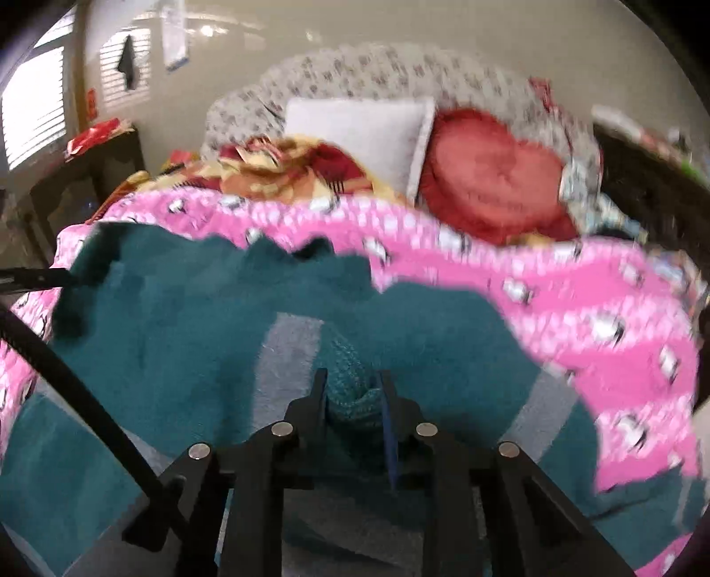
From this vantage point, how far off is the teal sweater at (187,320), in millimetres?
155 mm.

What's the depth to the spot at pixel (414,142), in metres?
0.559 m.

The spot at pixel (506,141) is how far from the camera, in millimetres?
503 mm.

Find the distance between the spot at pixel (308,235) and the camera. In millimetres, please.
342 mm.

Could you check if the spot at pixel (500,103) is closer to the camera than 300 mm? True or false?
False.

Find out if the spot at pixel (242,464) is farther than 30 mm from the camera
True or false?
True.

